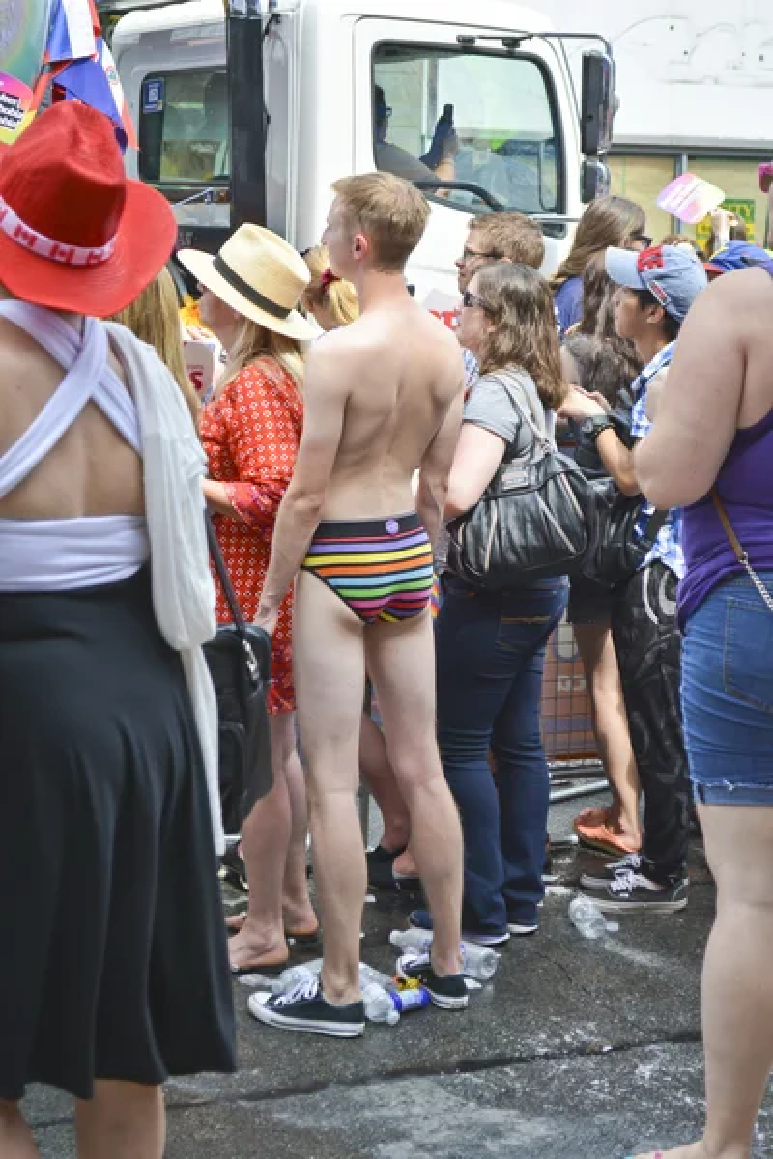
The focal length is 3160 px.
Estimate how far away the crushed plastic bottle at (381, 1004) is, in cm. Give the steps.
Edges: (371, 982), (390, 1026)
Physical size ≈ 12.0 cm
Size in pixels = √((390 − 371)² + (1026 − 982)²) = 48 px
Distance from the camera = focal length × physical size ÷ size in pixels = 3160 × 12.0 ÷ 48 = 790.0 cm
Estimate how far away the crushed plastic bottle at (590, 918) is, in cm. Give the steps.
Edges: (571, 900), (603, 938)
Physical size ≈ 14.4 cm
Size in pixels = √((603 − 571)² + (938 − 900)²) = 50 px
Distance from the camera = focal length × physical size ÷ size in pixels = 3160 × 14.4 ÷ 50 = 910.1 cm
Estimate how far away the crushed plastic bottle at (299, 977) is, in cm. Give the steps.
Edges: (271, 985), (321, 966)
Physical size ≈ 13.9 cm
Size in pixels = √((321 − 271)² + (985 − 966)²) = 53 px
Distance from the camera = focal length × physical size ÷ size in pixels = 3160 × 13.9 ÷ 53 = 828.8 cm
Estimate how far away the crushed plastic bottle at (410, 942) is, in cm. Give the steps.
Edges: (389, 939), (431, 941)
Physical size ≈ 11.8 cm
Size in pixels = √((431 − 389)² + (941 − 939)²) = 42 px
Distance from the camera = focal length × physical size ÷ size in pixels = 3160 × 11.8 ÷ 42 = 887.8 cm
